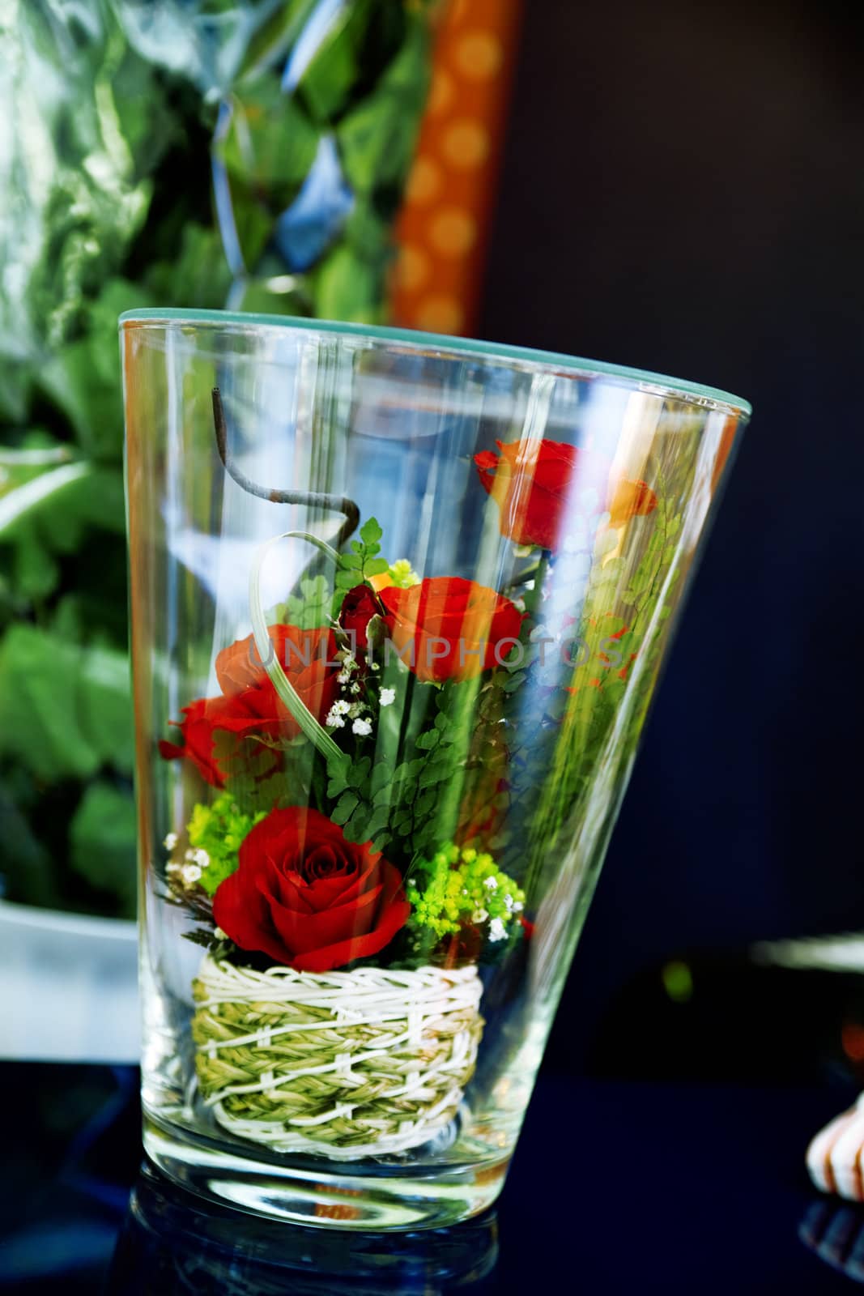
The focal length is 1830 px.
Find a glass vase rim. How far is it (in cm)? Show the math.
Pixel: (444, 343)
Edge pixels: (123, 313), (751, 406)
Size in pixels = √((751 - 123)² + (406 - 313)²) = 635 px
Physical size ≈ 14.0 cm
Depth = focal length × physical size / size in pixels = 1830 × 14.0 / 635 = 40.3 cm
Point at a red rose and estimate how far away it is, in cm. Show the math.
Pixel: (308, 894)
Edge pixels: (226, 879), (407, 915)
Size in pixels = √((407 - 226)² + (915 - 879)²) = 185 px
Physical size ≈ 4.2 cm
Depth = focal length × physical size / size in pixels = 1830 × 4.2 / 185 = 41.5 cm
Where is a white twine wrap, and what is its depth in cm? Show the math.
Pixel: (336, 1054)
Edge pixels: (196, 1056), (475, 1054)
Size in pixels = √((475 - 196)² + (1056 - 1054)²) = 279 px
Physical size ≈ 6.5 cm
Depth = focal length × physical size / size in pixels = 1830 × 6.5 / 279 = 42.6 cm
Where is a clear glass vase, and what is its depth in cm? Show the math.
Pixel: (381, 732)
Edge pixels: (317, 1218), (433, 337)
Size in pixels = √((433 - 317)² + (1218 - 337)²) = 889 px
Physical size ≈ 20.3 cm
Depth = focal length × physical size / size in pixels = 1830 × 20.3 / 889 = 41.8 cm
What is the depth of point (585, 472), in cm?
41.4
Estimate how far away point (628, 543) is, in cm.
42.7
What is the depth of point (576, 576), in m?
0.419
